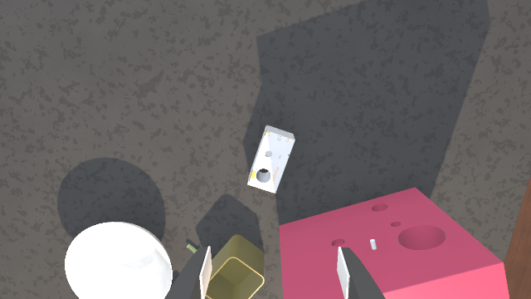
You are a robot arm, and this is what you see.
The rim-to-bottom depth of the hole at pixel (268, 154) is 0.6 cm.
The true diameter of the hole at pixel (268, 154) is 0.8 cm.
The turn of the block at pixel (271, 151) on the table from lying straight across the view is 71°.
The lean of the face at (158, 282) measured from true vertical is 36°.
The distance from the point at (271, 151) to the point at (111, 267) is 26.8 cm.
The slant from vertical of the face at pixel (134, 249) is 90°.
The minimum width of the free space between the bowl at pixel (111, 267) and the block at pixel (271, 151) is 12.3 cm.
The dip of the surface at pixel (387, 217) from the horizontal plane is 90°.
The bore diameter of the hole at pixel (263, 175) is 1.7 cm.
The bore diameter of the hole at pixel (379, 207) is 1.9 cm.
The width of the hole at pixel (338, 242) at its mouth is 1.5 cm.
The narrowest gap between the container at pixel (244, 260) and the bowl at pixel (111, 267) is 3.8 cm.
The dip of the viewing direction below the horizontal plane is 76°.
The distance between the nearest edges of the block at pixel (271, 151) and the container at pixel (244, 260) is 8.4 cm.
